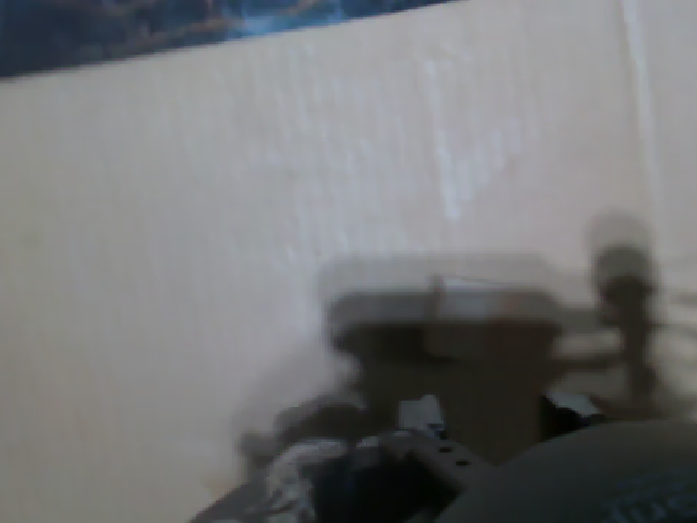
Q1. What is the depth value of point (x=410, y=77), in meters?
A1. 0.272

Q2. So how far away from us is point (x=552, y=227) in this picture, in meters?
A2. 0.278

Q3. Estimate the true distance between point (x=218, y=468) and point (x=121, y=472). In meters, please.
A3. 0.041

